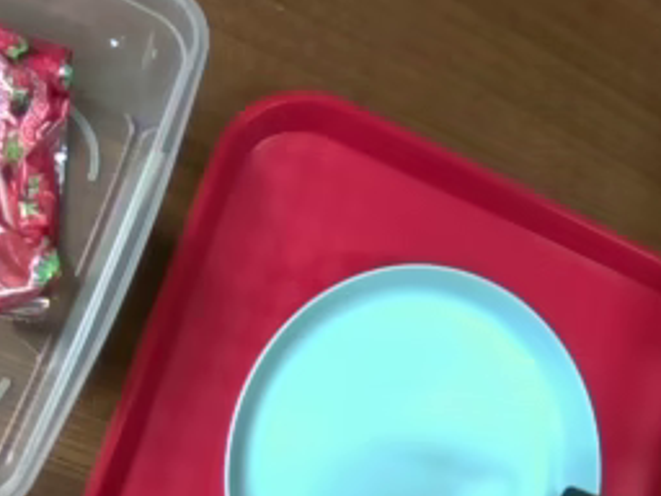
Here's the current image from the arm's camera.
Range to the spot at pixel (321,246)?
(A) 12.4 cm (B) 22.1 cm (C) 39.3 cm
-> (C) 39.3 cm
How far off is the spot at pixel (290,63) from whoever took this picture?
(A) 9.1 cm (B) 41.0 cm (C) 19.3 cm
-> (B) 41.0 cm
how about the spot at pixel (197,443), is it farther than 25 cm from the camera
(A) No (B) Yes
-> (B) Yes
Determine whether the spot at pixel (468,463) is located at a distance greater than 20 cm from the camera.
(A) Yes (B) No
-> (A) Yes
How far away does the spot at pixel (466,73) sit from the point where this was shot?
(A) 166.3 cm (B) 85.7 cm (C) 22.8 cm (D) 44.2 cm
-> (D) 44.2 cm
